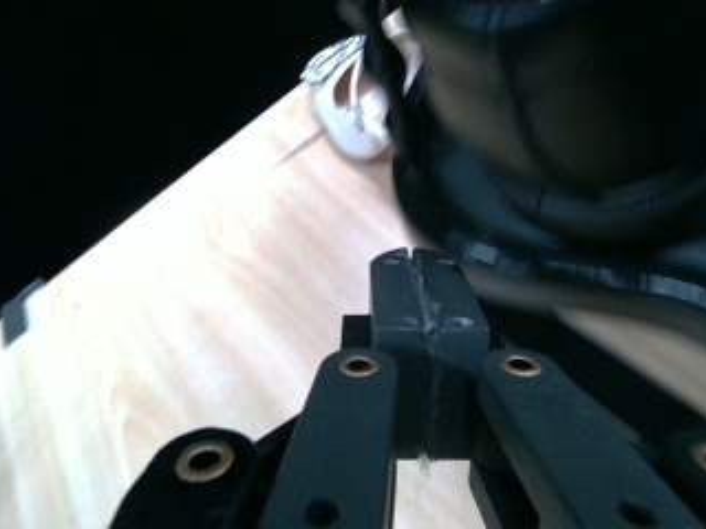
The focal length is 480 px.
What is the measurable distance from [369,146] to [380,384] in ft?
0.93

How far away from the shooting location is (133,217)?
0.42 meters

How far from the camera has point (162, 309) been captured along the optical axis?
0.34m

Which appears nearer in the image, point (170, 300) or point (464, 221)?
point (464, 221)

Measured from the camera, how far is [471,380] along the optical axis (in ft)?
0.27

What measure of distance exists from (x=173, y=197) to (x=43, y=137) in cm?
63.9

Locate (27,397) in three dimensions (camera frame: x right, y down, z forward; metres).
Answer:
(-0.227, 0.093, 0.342)

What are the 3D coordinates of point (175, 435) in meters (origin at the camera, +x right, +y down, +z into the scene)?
(-0.104, 0.100, 0.284)

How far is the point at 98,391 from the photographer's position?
32.3cm

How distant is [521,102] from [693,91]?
33 mm

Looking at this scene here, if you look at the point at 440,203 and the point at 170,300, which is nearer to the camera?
the point at 440,203

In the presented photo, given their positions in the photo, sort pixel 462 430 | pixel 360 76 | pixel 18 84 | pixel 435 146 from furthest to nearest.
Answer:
pixel 18 84 → pixel 360 76 → pixel 435 146 → pixel 462 430

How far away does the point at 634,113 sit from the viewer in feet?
0.29

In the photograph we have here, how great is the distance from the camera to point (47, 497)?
0.29 m

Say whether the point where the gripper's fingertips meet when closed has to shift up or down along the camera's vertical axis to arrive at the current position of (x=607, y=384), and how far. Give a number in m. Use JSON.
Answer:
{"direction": "down", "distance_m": 0.048}

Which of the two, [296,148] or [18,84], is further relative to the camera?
[18,84]

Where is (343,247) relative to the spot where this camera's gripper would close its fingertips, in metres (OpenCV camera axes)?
(-0.019, -0.017, 0.206)

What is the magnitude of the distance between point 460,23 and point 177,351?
11.42 inches

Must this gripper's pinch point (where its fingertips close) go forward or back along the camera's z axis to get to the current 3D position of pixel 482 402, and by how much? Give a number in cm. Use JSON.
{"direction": "back", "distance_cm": 3.8}

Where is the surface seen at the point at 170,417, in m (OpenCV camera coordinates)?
(-0.109, 0.092, 0.292)

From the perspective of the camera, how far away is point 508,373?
2.82 inches

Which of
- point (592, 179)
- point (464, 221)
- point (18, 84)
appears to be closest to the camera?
point (592, 179)

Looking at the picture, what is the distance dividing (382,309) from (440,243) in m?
0.08

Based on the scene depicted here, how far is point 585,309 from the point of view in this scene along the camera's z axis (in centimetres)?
14.1

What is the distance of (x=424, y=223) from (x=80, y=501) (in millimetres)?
263

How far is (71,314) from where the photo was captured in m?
0.37

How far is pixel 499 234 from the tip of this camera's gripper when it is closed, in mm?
56
